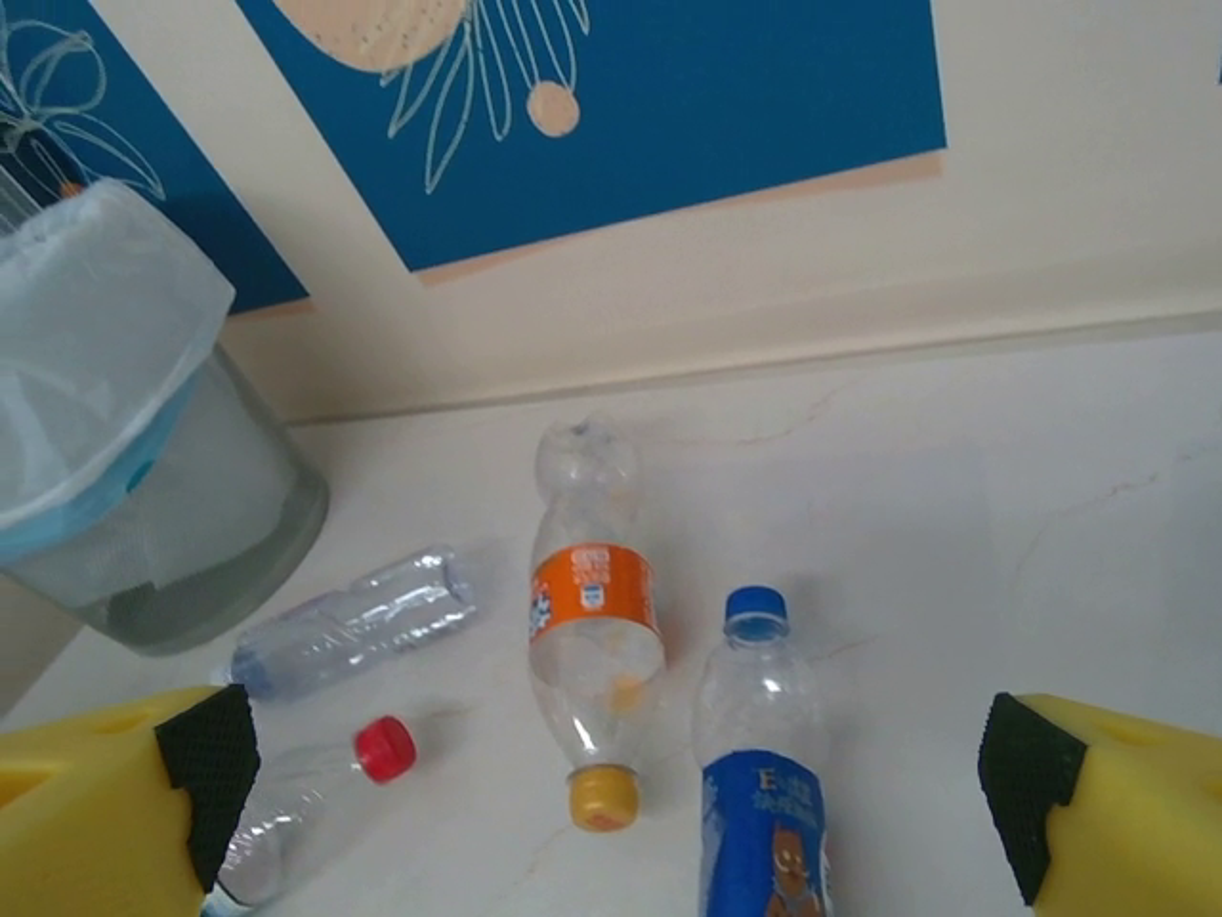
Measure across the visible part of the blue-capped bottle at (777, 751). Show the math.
Actual size ≈ 5.6 cm
Edge pixels: (696, 752), (827, 751)
Size in pixels = √((827 − 696)² + (752 − 751)²) = 131 px
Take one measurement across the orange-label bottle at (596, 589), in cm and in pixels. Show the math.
Actual size ≈ 6.3 cm
Edge pixels: (532, 594), (652, 585)
Size in pixels = √((652 − 532)² + (594 − 585)²) = 120 px
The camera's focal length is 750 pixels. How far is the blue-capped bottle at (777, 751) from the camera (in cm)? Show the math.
Depth = focal length × actual size ÷ size in pixels = 750 × 5.6 ÷ 131 = 32.1 cm
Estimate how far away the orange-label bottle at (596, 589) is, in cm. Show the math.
Depth = focal length × actual size ÷ size in pixels = 750 × 6.3 ÷ 120 = 39.4 cm
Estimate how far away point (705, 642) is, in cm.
41.0
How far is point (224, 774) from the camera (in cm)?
8.9
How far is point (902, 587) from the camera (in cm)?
38.7
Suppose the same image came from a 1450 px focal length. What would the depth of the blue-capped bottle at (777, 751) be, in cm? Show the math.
Depth = focal length × actual size ÷ size in pixels = 1450 × 5.6 ÷ 131 = 62.0 cm
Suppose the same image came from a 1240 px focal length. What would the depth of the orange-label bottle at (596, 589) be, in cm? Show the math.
Depth = focal length × actual size ÷ size in pixels = 1240 × 6.3 ÷ 120 = 65.1 cm
